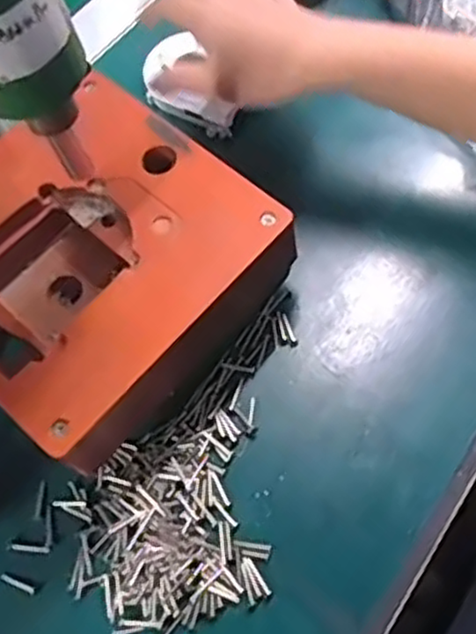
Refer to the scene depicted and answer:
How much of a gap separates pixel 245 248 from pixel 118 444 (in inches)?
4.57

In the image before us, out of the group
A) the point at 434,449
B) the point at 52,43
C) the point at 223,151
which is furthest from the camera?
the point at 223,151

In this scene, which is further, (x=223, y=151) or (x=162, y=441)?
(x=223, y=151)

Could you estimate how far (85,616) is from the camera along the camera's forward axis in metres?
0.35

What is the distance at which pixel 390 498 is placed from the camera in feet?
1.16

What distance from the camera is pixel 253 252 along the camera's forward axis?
34.5 cm

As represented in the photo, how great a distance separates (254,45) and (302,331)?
0.510ft

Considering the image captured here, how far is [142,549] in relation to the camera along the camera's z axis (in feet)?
1.17

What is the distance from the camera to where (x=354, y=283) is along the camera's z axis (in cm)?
39.9

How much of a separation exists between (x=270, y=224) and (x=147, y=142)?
8.0 cm

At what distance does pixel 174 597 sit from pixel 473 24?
1.150 feet

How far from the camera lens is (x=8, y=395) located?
32.2 cm

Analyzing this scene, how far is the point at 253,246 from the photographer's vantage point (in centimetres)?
34.4

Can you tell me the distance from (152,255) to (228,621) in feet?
0.56

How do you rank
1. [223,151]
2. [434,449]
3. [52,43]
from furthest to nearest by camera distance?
[223,151] → [434,449] → [52,43]

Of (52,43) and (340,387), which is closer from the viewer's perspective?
(52,43)

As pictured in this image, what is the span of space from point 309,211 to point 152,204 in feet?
0.42

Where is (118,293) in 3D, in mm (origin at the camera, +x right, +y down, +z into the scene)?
(-55, -12, 342)

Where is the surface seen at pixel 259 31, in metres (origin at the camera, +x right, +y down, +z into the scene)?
(0.011, -0.151, 0.362)

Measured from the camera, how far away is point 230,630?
0.34 meters

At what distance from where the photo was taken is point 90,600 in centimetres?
35.6

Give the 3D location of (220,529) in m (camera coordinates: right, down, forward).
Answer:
(-0.007, 0.101, 0.359)

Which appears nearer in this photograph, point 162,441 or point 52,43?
point 52,43
